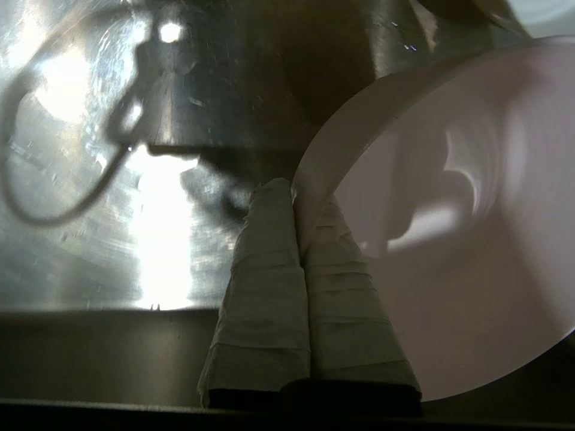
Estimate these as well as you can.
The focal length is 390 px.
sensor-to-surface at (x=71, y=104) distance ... 7.0 inches
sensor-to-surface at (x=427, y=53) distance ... 7.9 inches
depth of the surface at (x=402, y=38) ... 7.7 inches
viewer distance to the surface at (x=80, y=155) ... 7.4 inches
